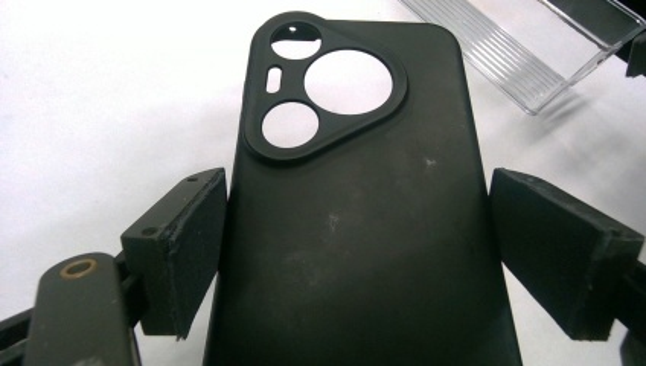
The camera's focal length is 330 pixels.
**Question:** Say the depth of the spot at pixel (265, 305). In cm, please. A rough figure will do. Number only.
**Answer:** 7

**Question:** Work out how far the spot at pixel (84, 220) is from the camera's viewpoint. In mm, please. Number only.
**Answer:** 156

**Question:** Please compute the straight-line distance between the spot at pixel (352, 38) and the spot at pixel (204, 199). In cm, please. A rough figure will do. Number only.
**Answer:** 7

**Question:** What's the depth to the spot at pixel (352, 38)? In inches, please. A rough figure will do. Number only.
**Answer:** 4

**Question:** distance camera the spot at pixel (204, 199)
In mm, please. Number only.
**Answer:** 76

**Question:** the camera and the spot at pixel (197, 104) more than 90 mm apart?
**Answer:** Yes.

